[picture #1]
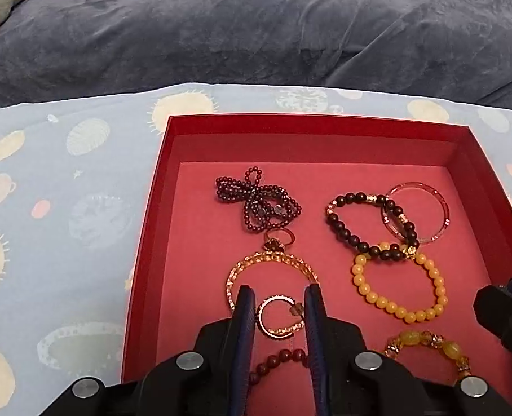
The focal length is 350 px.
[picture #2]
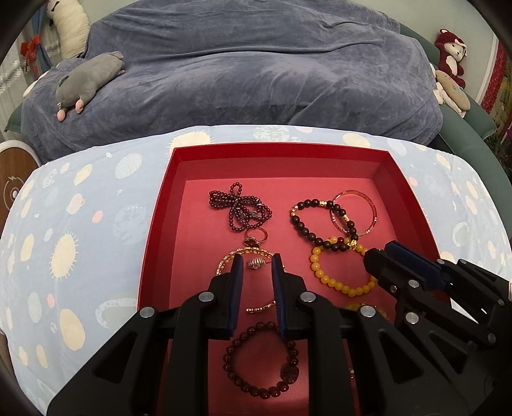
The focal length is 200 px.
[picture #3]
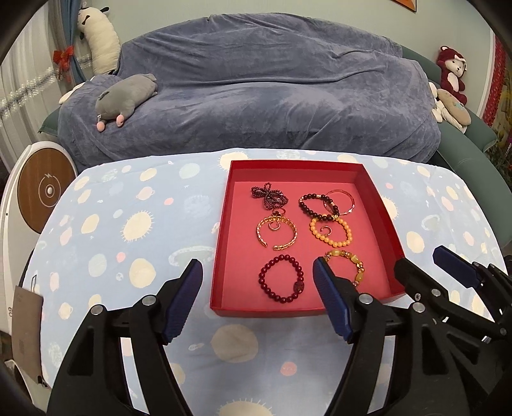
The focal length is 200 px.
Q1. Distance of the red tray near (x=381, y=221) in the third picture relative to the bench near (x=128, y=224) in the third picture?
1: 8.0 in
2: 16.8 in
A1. 2: 16.8 in

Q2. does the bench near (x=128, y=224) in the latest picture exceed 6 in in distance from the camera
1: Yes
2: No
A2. 1: Yes

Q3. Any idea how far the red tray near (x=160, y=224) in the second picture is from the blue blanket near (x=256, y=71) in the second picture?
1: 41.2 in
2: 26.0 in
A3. 2: 26.0 in

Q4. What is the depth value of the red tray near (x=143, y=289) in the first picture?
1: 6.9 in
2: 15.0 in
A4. 1: 6.9 in

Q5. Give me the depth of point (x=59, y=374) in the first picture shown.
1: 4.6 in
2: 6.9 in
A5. 2: 6.9 in

